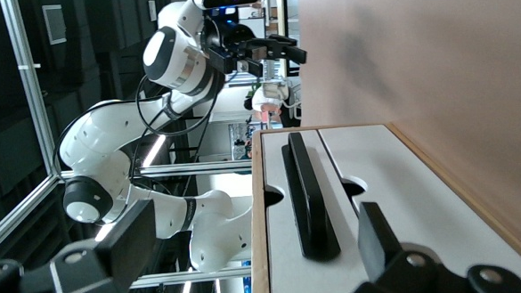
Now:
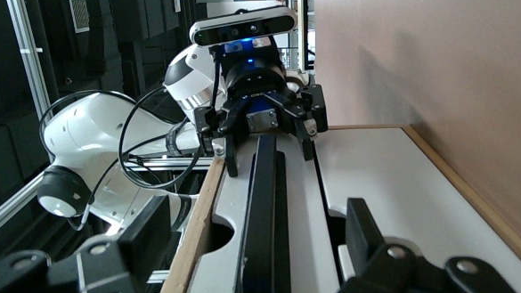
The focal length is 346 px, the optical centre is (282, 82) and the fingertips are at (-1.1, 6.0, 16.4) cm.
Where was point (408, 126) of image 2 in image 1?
[389, 123]
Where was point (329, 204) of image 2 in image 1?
[342, 175]
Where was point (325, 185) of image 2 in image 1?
[335, 163]
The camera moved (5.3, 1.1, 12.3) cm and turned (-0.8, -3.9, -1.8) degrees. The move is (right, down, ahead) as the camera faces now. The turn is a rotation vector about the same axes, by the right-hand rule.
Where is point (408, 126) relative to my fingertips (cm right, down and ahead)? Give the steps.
Match in image 1: (389, 123)
Lens distortion: small
Without the rotation = (389, 123) rotated by (0.8, 3.9, 1.8) degrees = (414, 123)
Parallax in x = 414 - 408 = 6 px, too small to triangulate
Depth by eye ≈ 37.6 cm
Right of the camera = (x - centre x) · depth / focal length = (408 - 282) · 37.6 / 346 = 13.7 cm
Down from the camera = (y - centre y) · depth / focal length = (126 - 82) · 37.6 / 346 = 4.8 cm
Offset = (right, down, depth) - fingertips = (13.7, 4.8, 37.6) - (-1.1, 6.0, 16.4) = (14.8, -1.2, 21.2) cm
Between the fingers? no
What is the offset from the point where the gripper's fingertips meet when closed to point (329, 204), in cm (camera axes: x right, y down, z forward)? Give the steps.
Match in image 1: (342, 175)
Lens distortion: small
Without the rotation = (342, 175) rotated by (0.8, 3.9, 1.8) degrees = (363, 173)
Parallax in x = 363 - 329 = 34 px
Pixels from centre = 363 - 282 = 81 px
Depth = (focal length · move right - pixels from centre · move ahead) / parallax = (346 · 5.3 - 81 · 12.3) / 34 = (1833.8 - 996.3) / 34 = 837.5 / 34 = 24.6 cm
Right of the camera = (x - centre x) · depth / focal length = (329 - 282) · 24.6 / 346 = 3.3 cm
Down from the camera = (y - centre y) · depth / focal length = (204 - 82) · 24.6 / 346 = 8.7 cm
Offset = (right, down, depth) - fingertips = (3.3, 8.7, 24.6) - (-1.1, 6.0, 16.4) = (4.4, 2.7, 8.2) cm
Between the fingers? no
